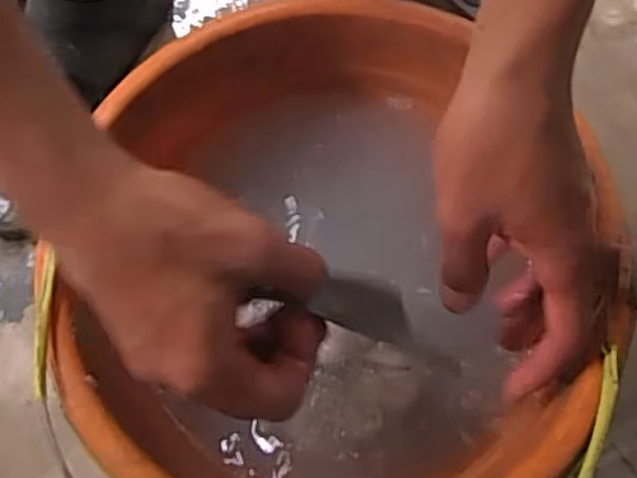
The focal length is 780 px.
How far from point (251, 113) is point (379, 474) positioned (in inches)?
8.43

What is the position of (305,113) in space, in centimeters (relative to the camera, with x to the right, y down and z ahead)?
(-0.7, -7.5, 46.2)

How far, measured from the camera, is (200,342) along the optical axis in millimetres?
279

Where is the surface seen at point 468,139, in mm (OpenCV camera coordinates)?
(59, -39, 301)

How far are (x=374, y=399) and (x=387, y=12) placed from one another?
0.210 m

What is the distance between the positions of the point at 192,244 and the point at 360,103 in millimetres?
217

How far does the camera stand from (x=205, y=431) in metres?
0.409

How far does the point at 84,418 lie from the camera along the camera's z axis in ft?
1.118

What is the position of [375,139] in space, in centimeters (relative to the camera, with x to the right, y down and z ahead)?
(3.5, -6.0, 46.2)

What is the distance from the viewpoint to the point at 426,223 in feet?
1.472

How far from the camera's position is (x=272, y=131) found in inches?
18.16

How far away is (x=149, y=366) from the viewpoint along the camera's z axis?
0.293m

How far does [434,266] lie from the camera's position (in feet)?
1.449

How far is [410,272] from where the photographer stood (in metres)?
0.445

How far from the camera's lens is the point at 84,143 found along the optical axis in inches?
10.48
